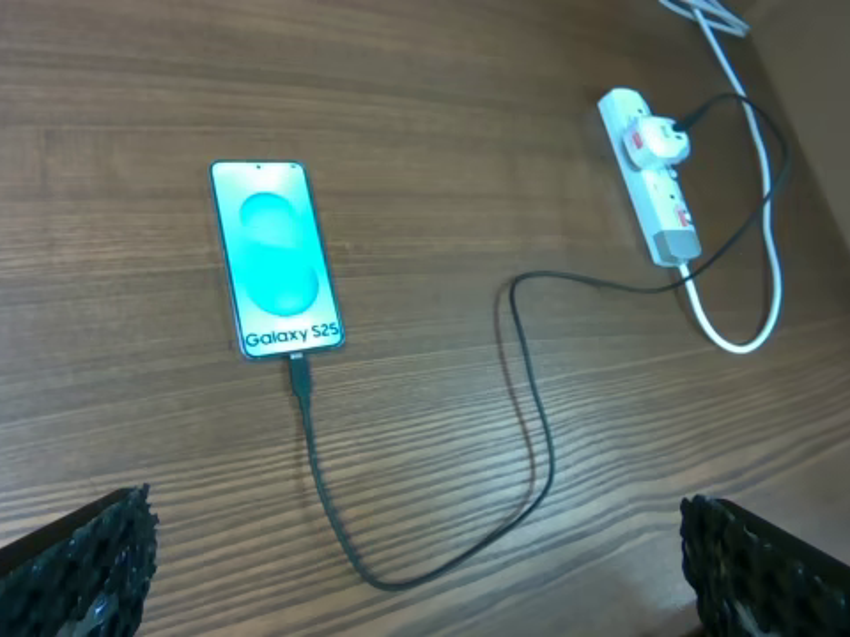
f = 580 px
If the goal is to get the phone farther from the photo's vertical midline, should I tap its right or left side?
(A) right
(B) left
A

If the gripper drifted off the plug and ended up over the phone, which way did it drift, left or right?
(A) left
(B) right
A

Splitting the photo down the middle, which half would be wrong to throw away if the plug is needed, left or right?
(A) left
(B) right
B

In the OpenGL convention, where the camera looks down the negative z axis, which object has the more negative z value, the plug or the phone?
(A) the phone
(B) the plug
B

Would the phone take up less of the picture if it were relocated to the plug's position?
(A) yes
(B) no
A

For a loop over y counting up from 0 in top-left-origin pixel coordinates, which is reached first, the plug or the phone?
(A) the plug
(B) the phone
A

